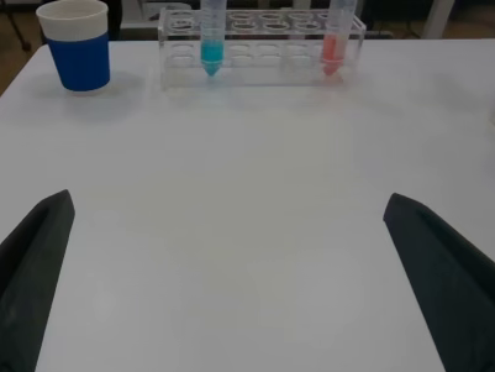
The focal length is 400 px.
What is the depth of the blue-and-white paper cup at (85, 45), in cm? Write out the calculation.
True size ≈ 6.5 cm
Opposite edges: (48, 46), (107, 45)
Size in pixels = √((107 - 48)² + (46 - 45)²) = 59 px
Depth = focal length · true size / size in pixels = 400 · 6.5 / 59 = 44.1 cm
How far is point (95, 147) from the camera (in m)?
0.402
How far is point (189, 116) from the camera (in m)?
0.446
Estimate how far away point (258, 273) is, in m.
0.287
